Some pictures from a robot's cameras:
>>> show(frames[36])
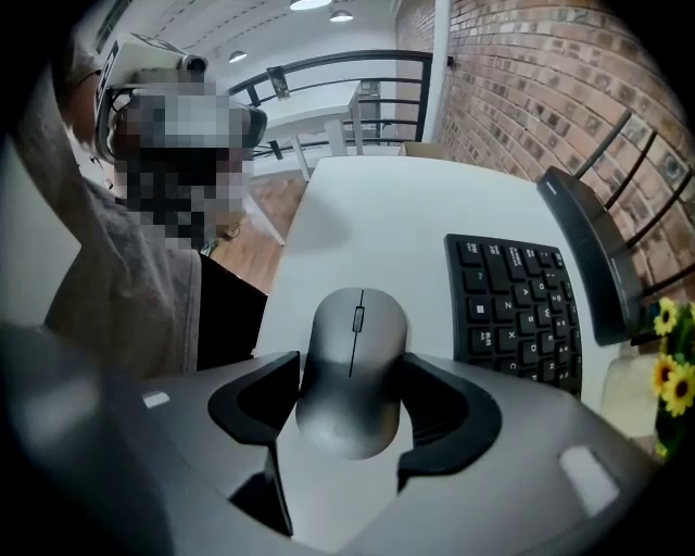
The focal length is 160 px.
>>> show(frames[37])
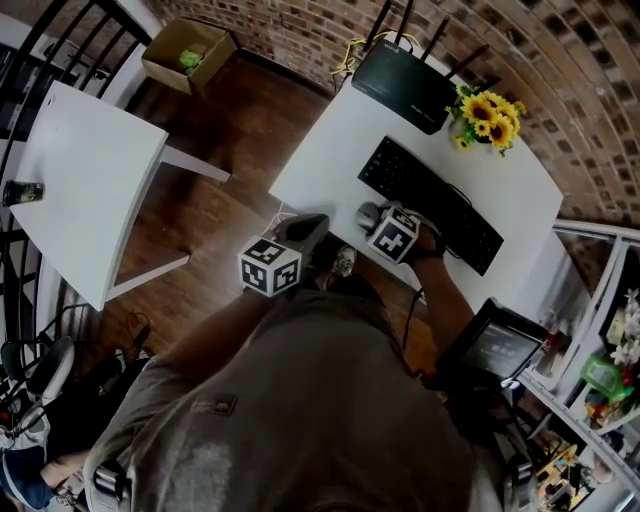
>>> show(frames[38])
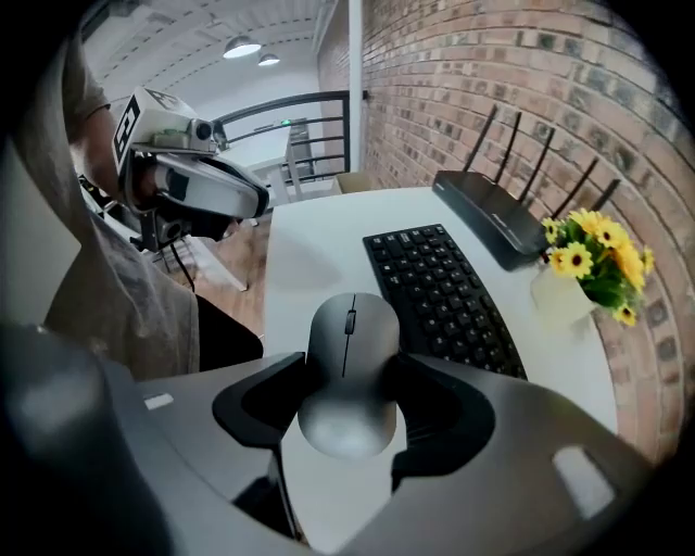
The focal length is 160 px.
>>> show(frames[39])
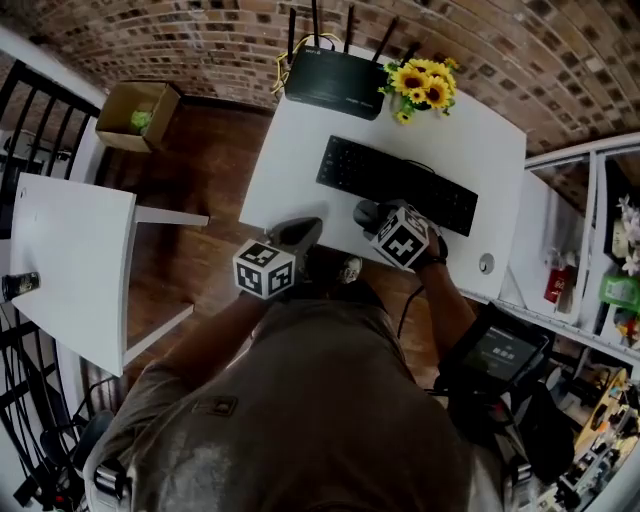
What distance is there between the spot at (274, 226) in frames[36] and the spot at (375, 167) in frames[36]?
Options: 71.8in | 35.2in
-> 35.2in
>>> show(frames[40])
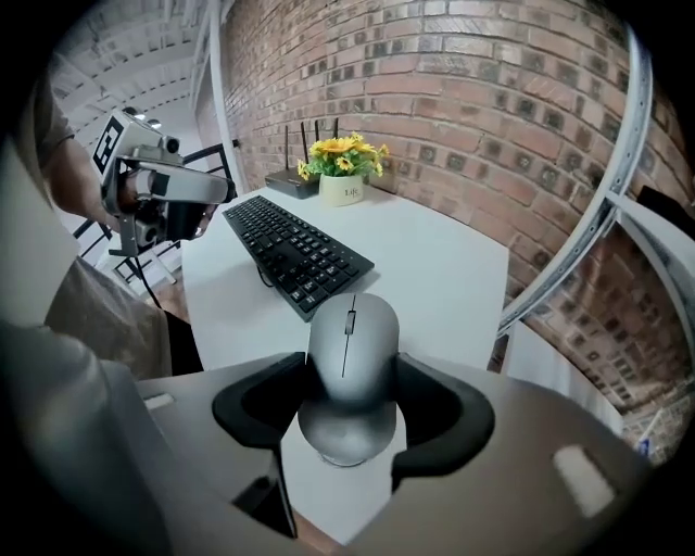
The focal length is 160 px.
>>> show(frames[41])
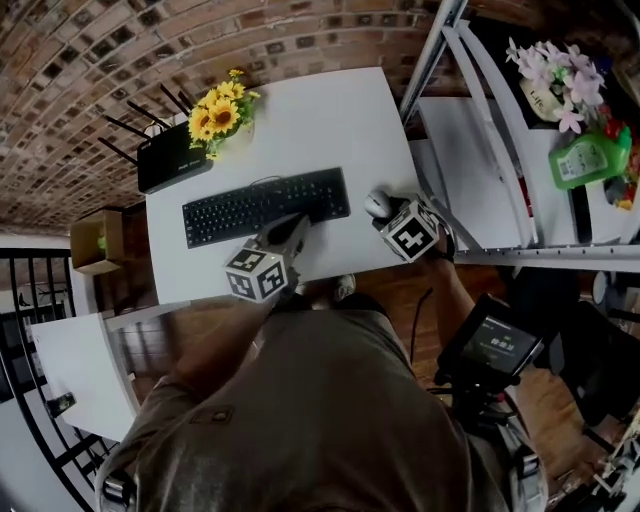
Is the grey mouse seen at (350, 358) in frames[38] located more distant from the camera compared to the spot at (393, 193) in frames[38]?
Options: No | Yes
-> No
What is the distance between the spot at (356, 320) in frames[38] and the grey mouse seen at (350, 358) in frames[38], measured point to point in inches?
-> 0.9in
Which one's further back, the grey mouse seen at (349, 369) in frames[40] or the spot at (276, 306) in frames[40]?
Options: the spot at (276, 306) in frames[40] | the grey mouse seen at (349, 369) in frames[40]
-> the spot at (276, 306) in frames[40]
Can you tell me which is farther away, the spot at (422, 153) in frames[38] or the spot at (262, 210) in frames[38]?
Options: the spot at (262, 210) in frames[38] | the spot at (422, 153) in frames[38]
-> the spot at (422, 153) in frames[38]
